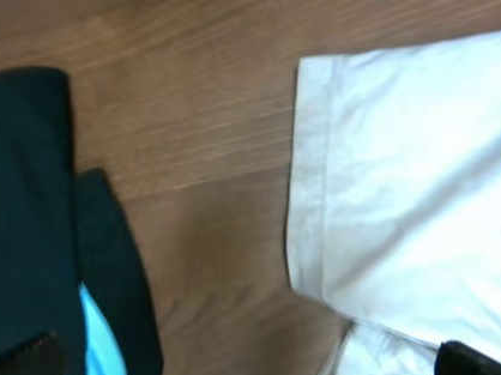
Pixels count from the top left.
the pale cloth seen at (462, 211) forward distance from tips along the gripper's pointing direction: 0.198 m
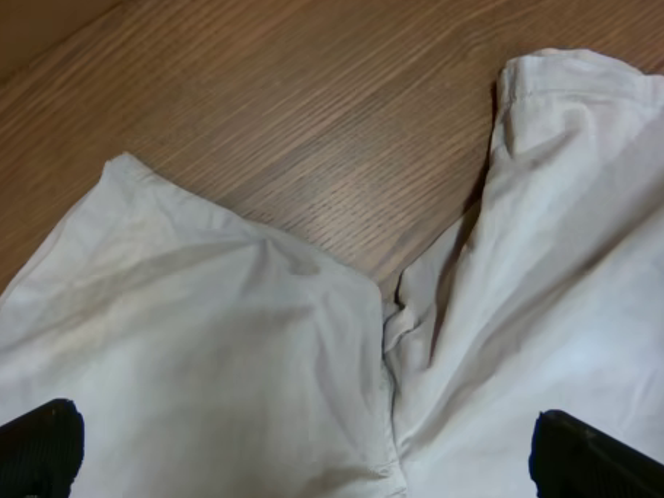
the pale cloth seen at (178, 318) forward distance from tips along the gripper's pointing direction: 0.209 m
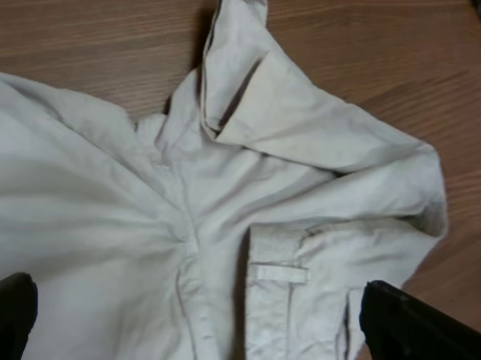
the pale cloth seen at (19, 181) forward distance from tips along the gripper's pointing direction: 0.169 m
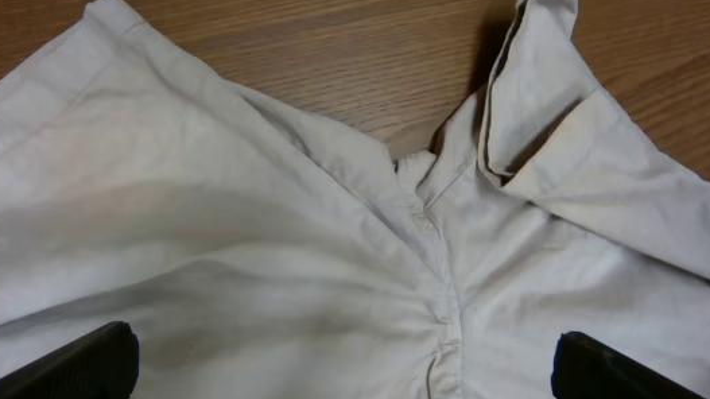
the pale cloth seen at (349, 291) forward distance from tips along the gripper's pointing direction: 0.157 m
